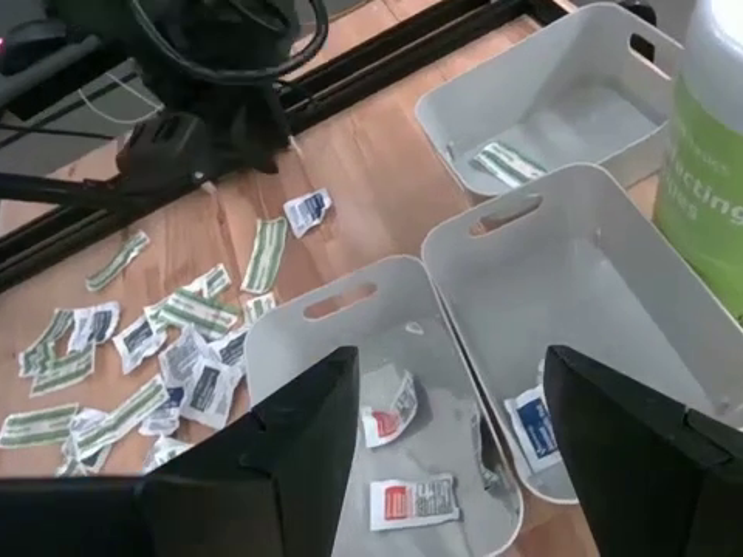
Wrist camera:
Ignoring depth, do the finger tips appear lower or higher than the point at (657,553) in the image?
higher
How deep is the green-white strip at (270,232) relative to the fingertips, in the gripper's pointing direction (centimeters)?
39.8
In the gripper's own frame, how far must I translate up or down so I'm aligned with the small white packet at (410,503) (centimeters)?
down 20.3
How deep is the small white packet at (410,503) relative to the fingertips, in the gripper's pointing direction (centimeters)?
16.6
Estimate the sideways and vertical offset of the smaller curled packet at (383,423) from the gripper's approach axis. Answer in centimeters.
left 3.3 / down 17.3
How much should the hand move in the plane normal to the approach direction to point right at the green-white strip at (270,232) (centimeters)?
left 15.7 / down 7.9
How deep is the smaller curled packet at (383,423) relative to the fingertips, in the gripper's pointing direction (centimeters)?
21.2
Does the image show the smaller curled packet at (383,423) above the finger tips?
no
